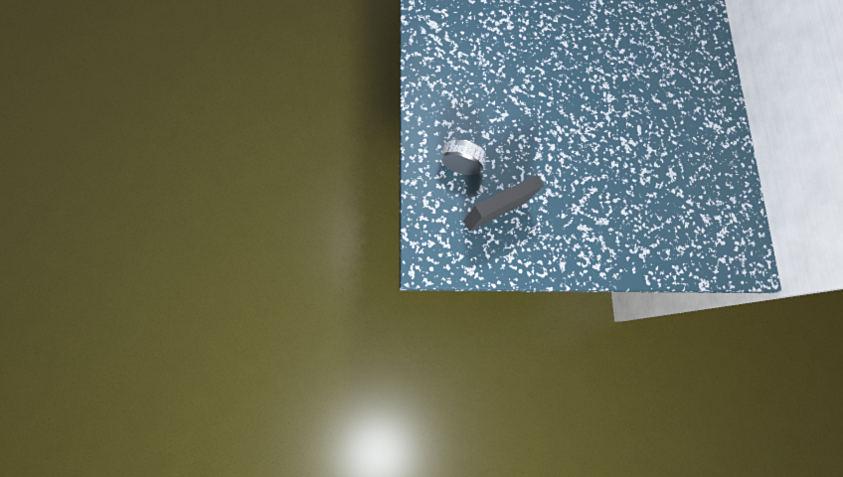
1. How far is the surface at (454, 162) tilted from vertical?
0°.
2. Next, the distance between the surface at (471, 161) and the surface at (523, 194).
12 centimeters.
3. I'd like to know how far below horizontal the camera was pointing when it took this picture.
74°.
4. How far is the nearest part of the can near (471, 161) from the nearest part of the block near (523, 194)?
6 centimeters.
